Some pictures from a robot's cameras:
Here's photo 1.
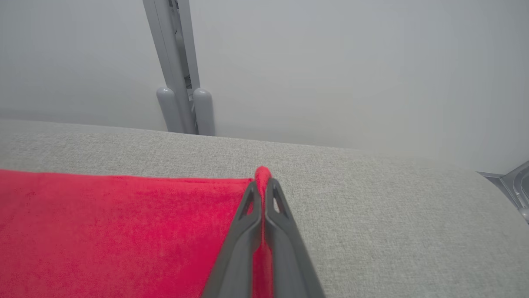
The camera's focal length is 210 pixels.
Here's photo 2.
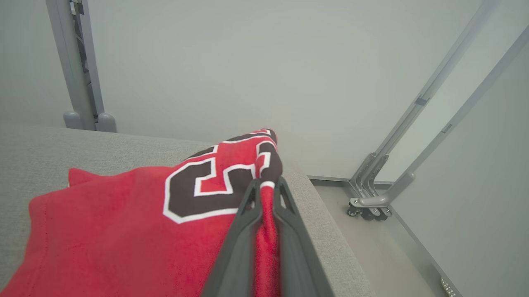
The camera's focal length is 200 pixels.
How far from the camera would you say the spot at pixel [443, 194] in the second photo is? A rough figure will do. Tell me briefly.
Looks like 64 centimeters.

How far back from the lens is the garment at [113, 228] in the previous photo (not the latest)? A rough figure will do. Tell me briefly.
I'd estimate 13 centimeters.

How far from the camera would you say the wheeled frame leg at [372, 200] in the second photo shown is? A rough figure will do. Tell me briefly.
Its depth is about 83 centimeters.

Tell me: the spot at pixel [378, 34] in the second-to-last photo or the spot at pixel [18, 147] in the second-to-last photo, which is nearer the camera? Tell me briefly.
It looks like the spot at pixel [18, 147] in the second-to-last photo is nearer.

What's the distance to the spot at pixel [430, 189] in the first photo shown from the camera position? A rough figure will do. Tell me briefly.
It's roughly 20 centimeters from the lens.

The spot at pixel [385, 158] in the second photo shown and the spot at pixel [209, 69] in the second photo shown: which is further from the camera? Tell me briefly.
The spot at pixel [385, 158] in the second photo shown is the more distant one.

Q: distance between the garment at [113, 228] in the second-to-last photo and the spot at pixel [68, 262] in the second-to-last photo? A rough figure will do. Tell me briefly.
Close to 3 centimeters.

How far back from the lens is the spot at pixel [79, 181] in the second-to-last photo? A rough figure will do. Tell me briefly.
About 15 centimeters.

